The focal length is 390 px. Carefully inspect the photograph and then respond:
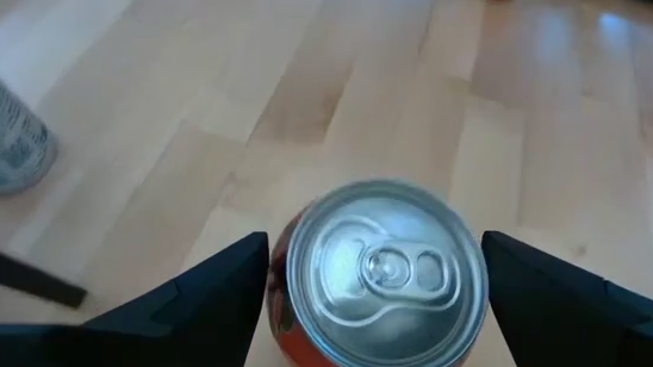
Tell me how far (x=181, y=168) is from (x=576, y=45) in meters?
0.32

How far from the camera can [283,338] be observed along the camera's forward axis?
0.10 m

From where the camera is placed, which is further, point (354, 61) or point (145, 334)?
point (354, 61)

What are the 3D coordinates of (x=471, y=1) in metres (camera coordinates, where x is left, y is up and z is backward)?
(-0.125, 0.156, -0.326)

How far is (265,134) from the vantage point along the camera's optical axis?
25.0cm

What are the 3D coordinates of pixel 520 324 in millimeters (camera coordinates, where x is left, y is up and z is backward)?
(-43, -31, -84)

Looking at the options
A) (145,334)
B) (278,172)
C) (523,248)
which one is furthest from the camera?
(278,172)

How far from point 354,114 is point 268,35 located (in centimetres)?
9.5

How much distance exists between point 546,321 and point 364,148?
0.605 ft

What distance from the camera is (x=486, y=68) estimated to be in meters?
0.29

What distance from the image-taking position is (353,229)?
0.329 ft

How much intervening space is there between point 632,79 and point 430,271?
31.5 cm

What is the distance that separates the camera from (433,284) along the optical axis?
0.10 metres

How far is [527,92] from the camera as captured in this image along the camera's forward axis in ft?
0.93

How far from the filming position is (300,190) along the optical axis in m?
0.23

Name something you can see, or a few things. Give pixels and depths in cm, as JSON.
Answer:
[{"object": "red can", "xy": [381, 274], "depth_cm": 9.5}]

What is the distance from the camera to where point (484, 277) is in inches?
3.77

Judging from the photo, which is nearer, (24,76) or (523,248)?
(523,248)
